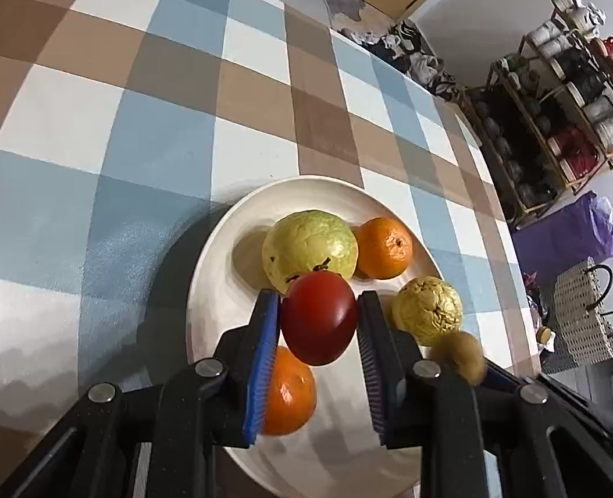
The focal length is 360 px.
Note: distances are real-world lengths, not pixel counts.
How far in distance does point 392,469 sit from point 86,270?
0.201m

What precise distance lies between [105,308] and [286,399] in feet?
0.296

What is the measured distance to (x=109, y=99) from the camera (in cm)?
17.8

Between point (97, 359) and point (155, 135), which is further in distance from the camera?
point (155, 135)

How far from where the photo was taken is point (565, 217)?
1.117 m

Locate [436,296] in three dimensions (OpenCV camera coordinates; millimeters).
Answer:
(82, 32, 217)

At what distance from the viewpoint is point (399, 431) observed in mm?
70

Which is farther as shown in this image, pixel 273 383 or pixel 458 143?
pixel 458 143

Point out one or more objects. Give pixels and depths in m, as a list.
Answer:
- dark red round fruit (319, 326): 0.113 m
- checked tablecloth (153, 105): 0.196 m
- wrinkled yellow fruit (428, 312): 0.215 m
- white plate (223, 285): 0.178 m
- yellow-green guava (310, 251): 0.171 m

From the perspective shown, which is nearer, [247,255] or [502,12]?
[247,255]

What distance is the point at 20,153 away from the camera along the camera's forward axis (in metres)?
0.135

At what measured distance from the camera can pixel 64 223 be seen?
144mm

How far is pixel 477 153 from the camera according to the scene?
1.661ft

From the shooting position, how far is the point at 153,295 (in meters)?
0.162

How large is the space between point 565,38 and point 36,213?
1.698 m

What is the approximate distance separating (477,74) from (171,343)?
206.7 centimetres

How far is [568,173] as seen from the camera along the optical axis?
1.121 metres

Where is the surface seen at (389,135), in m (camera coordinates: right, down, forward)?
(0.087, -0.117, 0.351)
